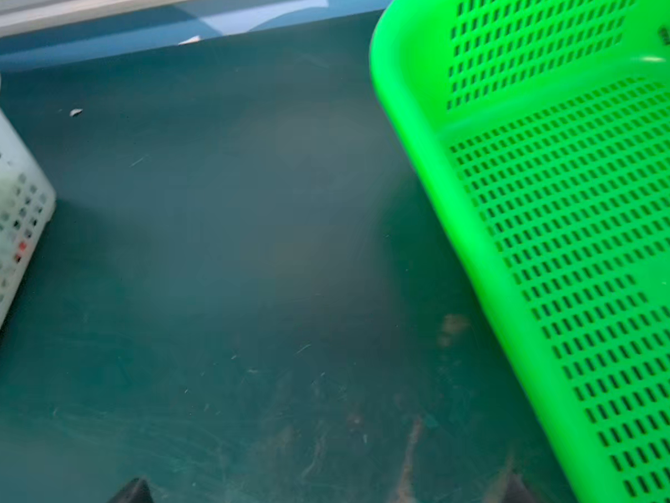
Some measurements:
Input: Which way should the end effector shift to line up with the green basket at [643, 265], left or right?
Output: right
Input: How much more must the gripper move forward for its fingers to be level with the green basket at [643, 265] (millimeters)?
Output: 144 millimeters
